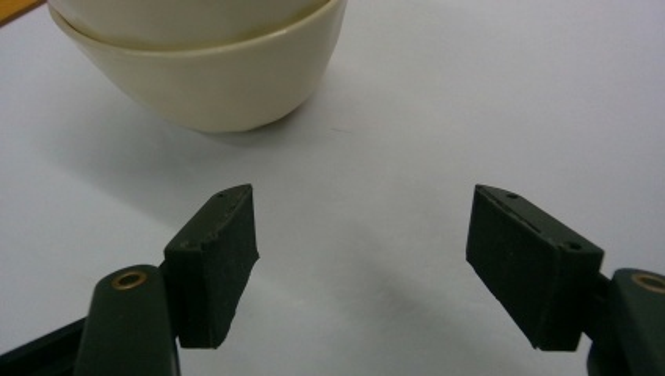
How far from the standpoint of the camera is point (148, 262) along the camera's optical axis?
0.14 metres

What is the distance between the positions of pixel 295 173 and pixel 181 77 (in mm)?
66

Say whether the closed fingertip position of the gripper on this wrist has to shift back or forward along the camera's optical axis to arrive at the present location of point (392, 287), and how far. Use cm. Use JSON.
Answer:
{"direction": "forward", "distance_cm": 2.3}

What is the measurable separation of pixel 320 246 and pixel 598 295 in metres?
0.10

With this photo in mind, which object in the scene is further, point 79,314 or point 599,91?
point 599,91

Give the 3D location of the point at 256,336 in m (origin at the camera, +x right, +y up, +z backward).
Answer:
(-0.028, -0.055, -0.125)

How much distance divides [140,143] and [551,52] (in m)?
0.25

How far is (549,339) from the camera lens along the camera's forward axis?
70 mm

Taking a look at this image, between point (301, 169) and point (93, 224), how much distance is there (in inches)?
3.77

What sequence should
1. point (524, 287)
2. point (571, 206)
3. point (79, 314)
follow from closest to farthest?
point (524, 287), point (79, 314), point (571, 206)

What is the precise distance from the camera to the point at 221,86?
12.5 cm

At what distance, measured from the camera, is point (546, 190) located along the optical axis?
0.16 metres

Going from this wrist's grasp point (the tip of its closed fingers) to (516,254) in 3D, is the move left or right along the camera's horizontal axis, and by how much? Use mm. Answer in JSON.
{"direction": "right", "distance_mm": 33}

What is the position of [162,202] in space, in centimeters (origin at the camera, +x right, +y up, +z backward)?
(-7.8, -0.7, -15.6)

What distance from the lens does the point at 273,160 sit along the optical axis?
168 mm

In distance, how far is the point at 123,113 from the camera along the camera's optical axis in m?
0.19

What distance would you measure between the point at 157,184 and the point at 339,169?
3.41 inches

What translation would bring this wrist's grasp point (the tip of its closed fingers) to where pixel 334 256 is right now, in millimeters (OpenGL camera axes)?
(-8, -22, -29)

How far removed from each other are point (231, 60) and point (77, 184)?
107 millimetres

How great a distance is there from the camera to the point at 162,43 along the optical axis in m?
0.11

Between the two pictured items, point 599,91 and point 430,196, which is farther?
point 599,91

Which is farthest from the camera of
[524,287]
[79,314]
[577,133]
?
[577,133]

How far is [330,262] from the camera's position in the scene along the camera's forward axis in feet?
0.46

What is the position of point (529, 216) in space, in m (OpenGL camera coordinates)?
(0.045, -0.007, -0.078)

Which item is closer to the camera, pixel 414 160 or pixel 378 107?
pixel 414 160

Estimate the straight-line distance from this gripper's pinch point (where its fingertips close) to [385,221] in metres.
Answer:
0.04

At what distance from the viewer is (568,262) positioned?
6.5cm
